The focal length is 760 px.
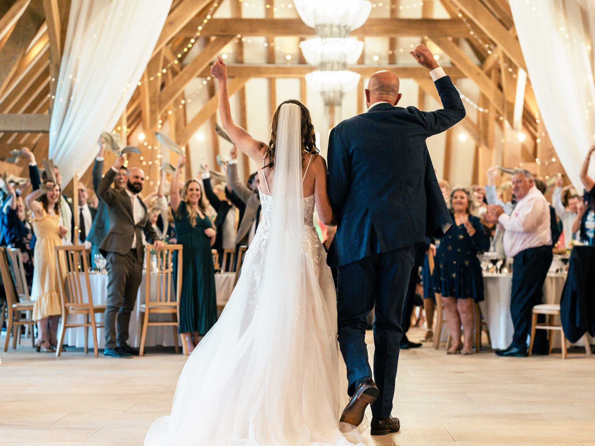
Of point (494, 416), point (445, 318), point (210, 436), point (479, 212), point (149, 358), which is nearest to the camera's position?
point (210, 436)

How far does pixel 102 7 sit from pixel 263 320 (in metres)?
4.91

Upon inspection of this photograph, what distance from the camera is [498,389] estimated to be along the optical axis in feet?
14.6

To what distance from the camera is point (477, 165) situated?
19385 mm

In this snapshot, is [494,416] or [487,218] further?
[487,218]

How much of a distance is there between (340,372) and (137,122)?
50.2ft

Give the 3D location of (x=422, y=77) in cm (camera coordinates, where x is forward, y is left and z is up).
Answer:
(1731, -289, 335)

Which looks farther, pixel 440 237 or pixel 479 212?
pixel 479 212

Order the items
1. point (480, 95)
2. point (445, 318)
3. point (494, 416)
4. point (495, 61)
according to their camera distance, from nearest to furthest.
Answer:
point (494, 416), point (445, 318), point (495, 61), point (480, 95)

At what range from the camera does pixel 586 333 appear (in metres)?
6.00

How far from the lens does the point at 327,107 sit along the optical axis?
13539 mm

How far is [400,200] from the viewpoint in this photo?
315 cm

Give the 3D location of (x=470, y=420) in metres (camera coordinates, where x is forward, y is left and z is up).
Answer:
(3.56, -0.82, -0.94)

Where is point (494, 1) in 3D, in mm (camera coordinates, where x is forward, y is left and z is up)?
(11680, -3071, 3464)

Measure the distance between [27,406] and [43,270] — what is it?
263 centimetres

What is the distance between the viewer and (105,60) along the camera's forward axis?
7.08 m

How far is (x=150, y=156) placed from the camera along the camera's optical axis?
572 inches

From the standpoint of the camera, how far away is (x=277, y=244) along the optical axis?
10.5 ft

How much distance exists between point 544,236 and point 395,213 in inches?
127

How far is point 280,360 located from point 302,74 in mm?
15482

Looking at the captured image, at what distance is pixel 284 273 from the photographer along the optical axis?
316 centimetres

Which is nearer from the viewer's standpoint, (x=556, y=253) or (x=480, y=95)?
(x=556, y=253)

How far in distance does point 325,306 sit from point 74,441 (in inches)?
46.5
